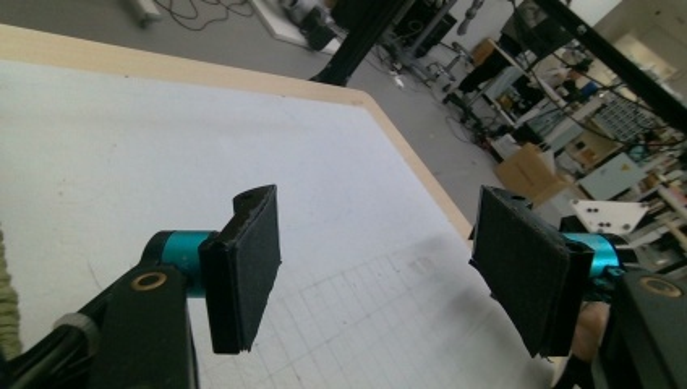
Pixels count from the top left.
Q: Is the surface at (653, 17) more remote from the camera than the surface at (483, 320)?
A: yep
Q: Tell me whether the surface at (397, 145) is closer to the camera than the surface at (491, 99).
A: yep
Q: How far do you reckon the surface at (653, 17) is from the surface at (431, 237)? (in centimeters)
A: 576.4
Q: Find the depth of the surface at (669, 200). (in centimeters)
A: 415.5
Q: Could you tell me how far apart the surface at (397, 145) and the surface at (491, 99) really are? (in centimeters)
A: 362.2
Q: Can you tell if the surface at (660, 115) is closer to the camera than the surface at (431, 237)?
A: nope
